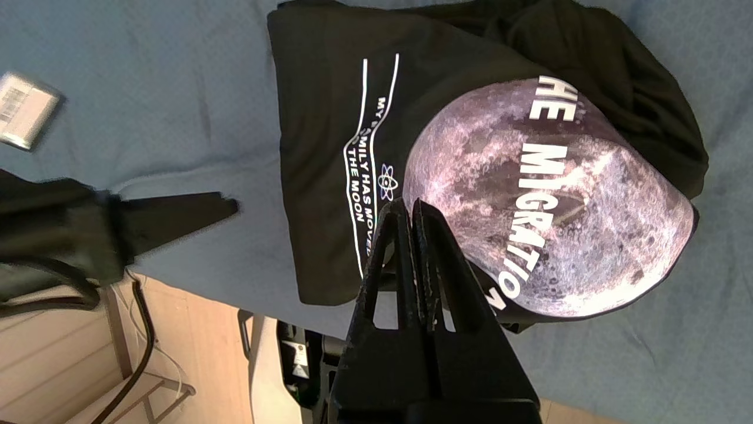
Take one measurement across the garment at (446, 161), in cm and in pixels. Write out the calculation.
Actual size ≈ 28.8 cm
Endpoints: (281, 161), (707, 161)
Size in pixels = 707 - 281 = 426 px
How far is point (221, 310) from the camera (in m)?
1.301
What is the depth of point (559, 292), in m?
0.194
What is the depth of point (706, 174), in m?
0.241
